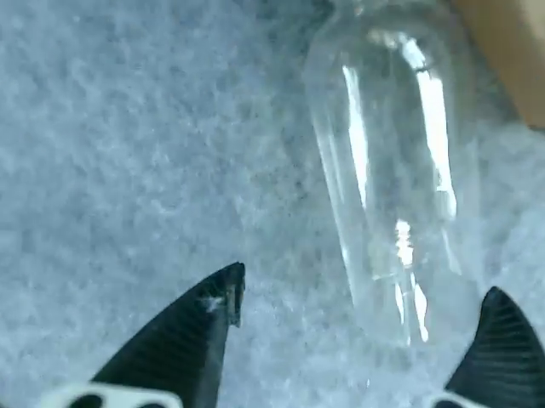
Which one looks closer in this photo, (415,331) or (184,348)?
(184,348)

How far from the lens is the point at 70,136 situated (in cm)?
12.9

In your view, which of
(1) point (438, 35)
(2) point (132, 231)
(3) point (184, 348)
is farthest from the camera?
(2) point (132, 231)

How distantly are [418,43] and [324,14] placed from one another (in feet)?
0.098

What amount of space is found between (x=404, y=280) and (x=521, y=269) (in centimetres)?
4.2

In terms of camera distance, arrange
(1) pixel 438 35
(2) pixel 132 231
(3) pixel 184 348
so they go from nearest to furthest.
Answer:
1. (3) pixel 184 348
2. (1) pixel 438 35
3. (2) pixel 132 231

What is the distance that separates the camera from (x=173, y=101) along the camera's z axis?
0.124 m

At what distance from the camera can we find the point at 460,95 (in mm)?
121

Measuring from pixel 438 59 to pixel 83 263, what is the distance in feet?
0.467

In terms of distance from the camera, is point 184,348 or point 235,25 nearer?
point 184,348

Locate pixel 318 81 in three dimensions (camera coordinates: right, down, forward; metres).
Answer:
(0.011, -0.039, 0.121)

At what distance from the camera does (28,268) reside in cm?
14.7

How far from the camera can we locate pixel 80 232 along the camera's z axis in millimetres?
141

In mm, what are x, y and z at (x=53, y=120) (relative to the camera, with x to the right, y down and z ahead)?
(-75, -28, 127)

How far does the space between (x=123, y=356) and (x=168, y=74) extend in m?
0.083

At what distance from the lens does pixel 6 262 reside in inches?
5.75

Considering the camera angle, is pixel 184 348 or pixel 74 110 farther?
pixel 74 110

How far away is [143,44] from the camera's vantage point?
0.118 meters

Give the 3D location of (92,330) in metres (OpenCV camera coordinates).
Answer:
(-0.077, 0.051, 0.156)

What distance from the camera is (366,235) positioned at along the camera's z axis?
13.9 centimetres

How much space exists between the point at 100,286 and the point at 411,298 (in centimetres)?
12.0

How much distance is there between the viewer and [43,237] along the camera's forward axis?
0.142 metres

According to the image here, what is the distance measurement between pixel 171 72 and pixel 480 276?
0.427 ft
